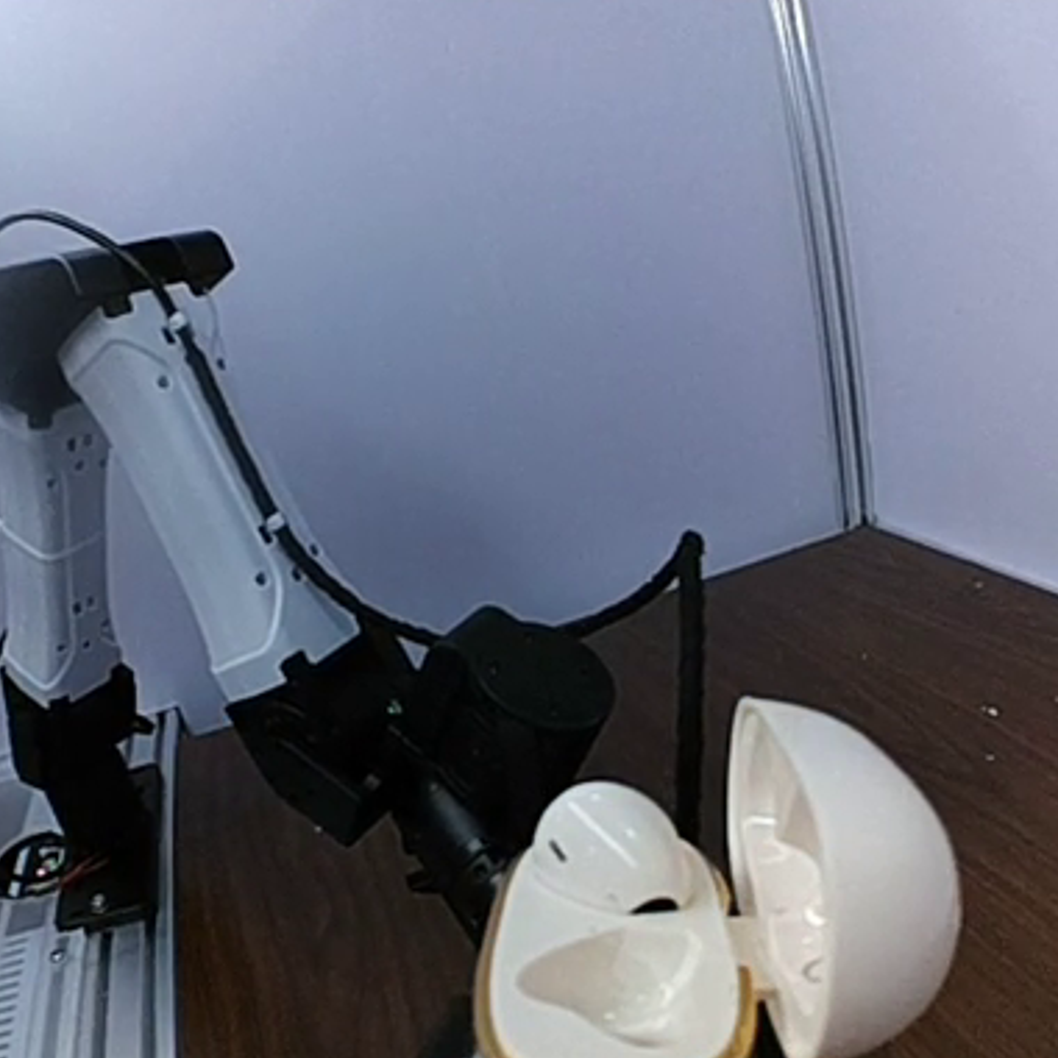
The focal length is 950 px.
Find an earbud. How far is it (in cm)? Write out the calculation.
Position in the image: (608, 850)
Edges: (533, 847), (686, 847)
Size in the image = 686 - 533 = 153 px
True size ≈ 1.5 cm
Depth = focal length * true size / size in the image = 950 * 1.5 / 153 = 9.3 cm
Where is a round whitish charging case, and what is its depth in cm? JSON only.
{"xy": [613, 1012], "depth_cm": 7.1}
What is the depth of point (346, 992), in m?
0.431
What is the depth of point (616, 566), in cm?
92.2
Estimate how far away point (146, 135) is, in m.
0.666
